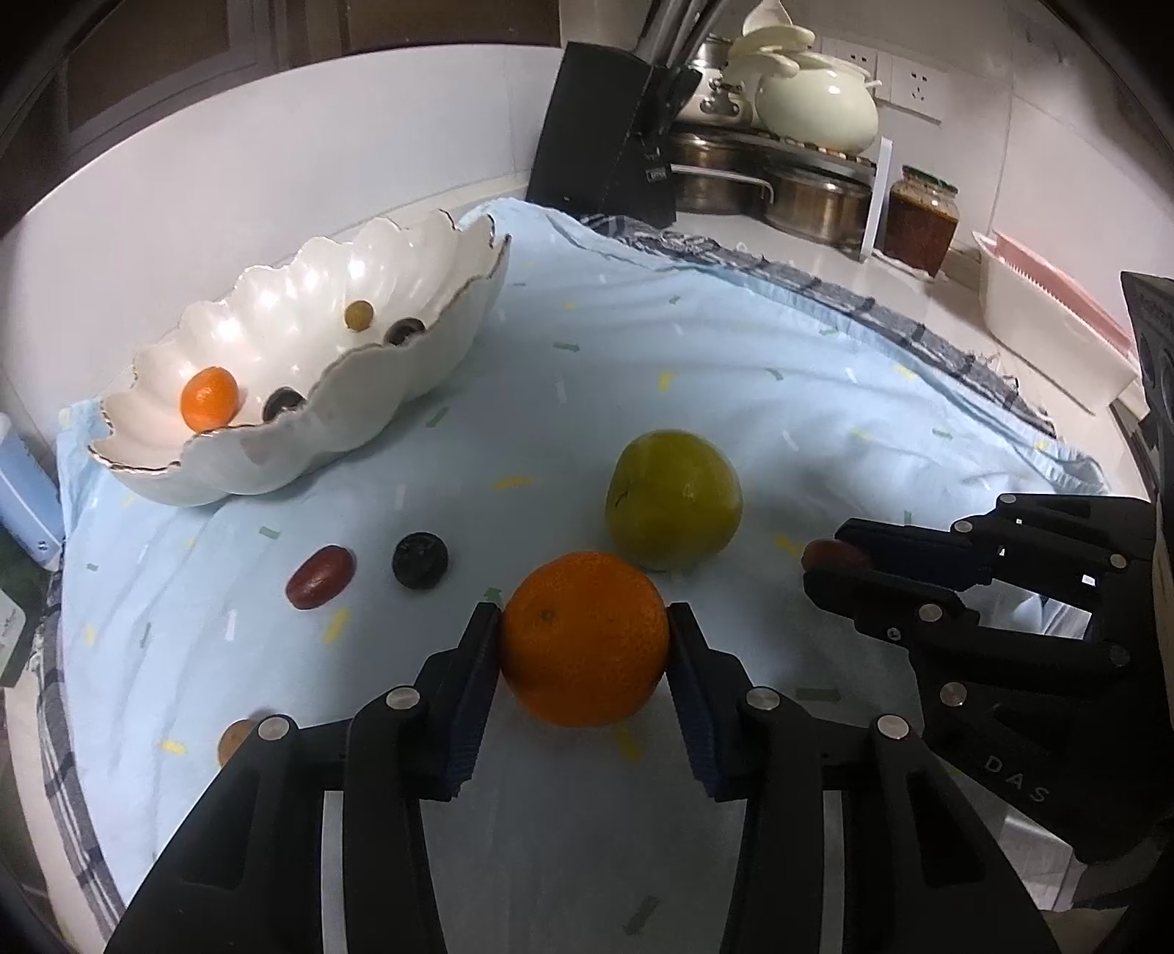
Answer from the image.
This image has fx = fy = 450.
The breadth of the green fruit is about 4.6cm.
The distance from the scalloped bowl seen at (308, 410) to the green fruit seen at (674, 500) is 13.2cm.
